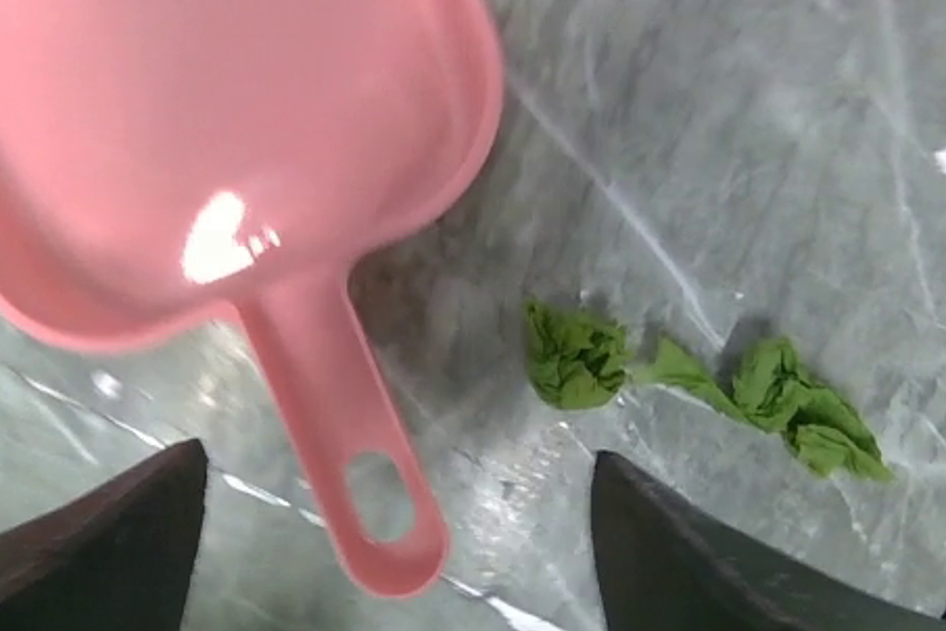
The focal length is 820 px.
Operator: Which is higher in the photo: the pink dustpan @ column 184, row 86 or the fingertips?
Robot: the pink dustpan @ column 184, row 86
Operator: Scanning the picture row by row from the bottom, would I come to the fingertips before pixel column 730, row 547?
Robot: no
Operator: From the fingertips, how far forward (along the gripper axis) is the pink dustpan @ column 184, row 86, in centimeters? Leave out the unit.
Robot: 11.3
